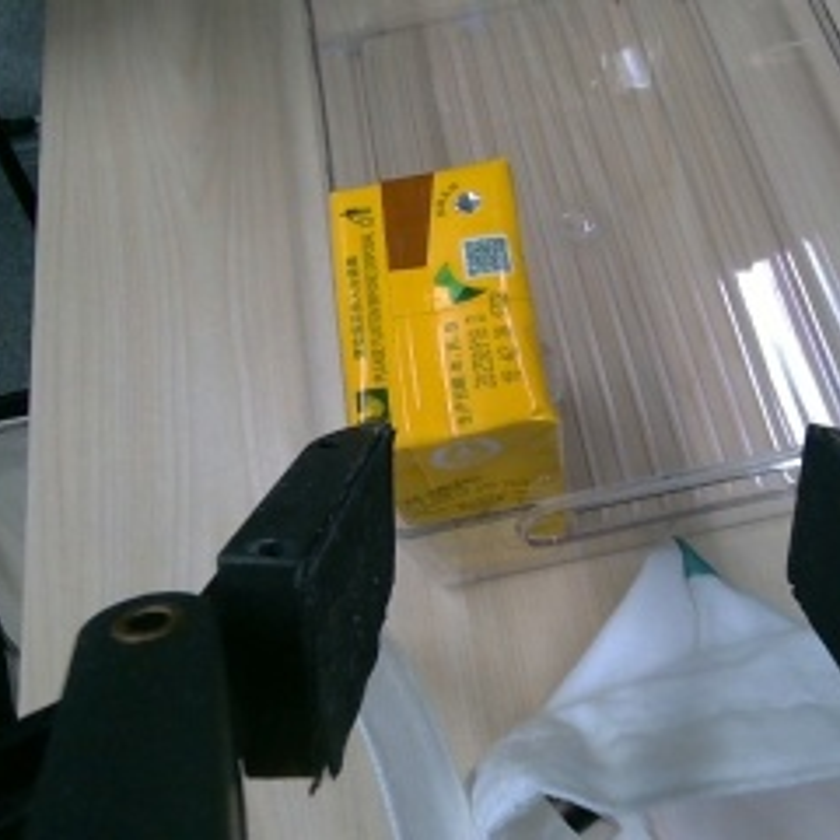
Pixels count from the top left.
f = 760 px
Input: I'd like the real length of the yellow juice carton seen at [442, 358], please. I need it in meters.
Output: I make the yellow juice carton seen at [442, 358] about 0.075 meters.
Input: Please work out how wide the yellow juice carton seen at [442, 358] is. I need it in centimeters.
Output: Somewhere near 3.8 centimeters.
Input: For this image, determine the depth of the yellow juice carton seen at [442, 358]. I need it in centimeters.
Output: I'd say 14.8 centimeters.
